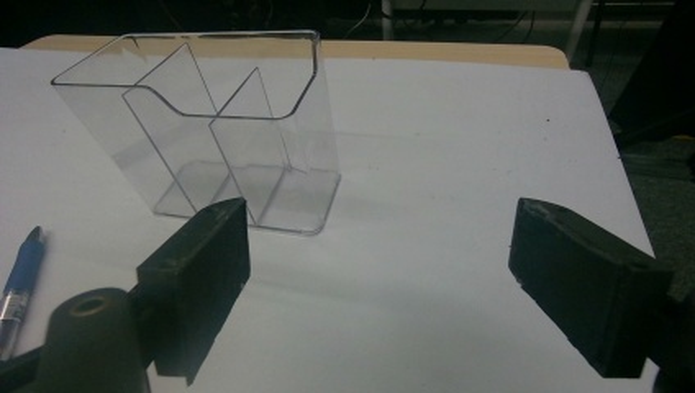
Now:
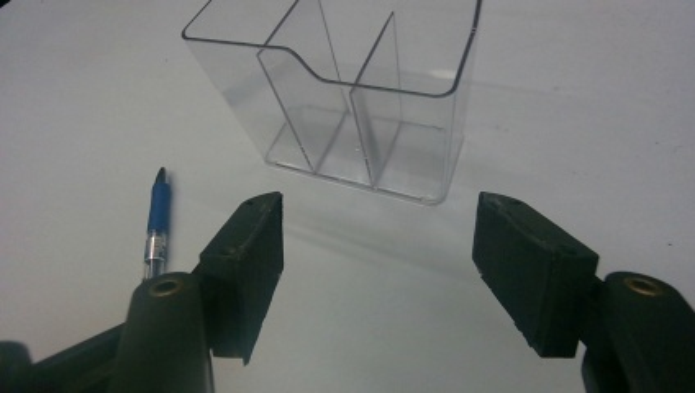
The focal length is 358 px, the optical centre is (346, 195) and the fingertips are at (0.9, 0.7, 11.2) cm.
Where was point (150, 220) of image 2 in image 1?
[9, 280]
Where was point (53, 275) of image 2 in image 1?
out of view
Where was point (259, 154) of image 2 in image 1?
[148, 207]
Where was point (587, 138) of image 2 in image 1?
[442, 169]
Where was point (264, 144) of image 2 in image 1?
[153, 198]
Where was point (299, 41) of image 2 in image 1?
[173, 92]
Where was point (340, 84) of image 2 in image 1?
[198, 116]
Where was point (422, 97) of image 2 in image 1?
[268, 122]
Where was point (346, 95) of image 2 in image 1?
[207, 128]
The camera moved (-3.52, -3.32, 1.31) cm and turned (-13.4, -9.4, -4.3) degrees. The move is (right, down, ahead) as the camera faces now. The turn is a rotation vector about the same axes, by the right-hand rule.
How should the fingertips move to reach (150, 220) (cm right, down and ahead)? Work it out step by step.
In image 1: (9, 280)
Lens distortion: small
With the camera's turn undone = (9, 280) rotated by (13.4, 9.4, 4.3) degrees = (109, 170)
Disparity in y = 170 - 220 = -50 px
Pixels from centre = 170 - 195 = -25 px
Depth = (focal length · move down - pixels from centre · move ahead) / disparity = (358 · (-3.32) - (-25) · 1.31) / (-50) = (-1188.56 - (-32.75)) / (-50) = -1155.81 / (-50) = 23.1 cm
Right of the camera ≈ -12.8 cm
Down from the camera ≈ 1.6 cm
Offset = (right, down, depth) - fingertips = (-12.8, 1.6, 23.1) - (0.9, 0.7, 11.2) = (-13.7, 0.9, 11.9) cm
Between the fingers? no
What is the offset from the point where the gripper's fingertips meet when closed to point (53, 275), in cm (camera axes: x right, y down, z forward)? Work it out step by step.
In image 1: out of view, so can't triangulate
Depth by eye ≈ 23.5 cm
Right of the camera ≈ -19.5 cm
Down from the camera ≈ 5.3 cm
Offset = (right, down, depth) - fingertips = (-19.5, 5.3, 23.5) - (0.9, 0.7, 11.2) = (-20.4, 4.6, 12.3) cm
Between the fingers? no
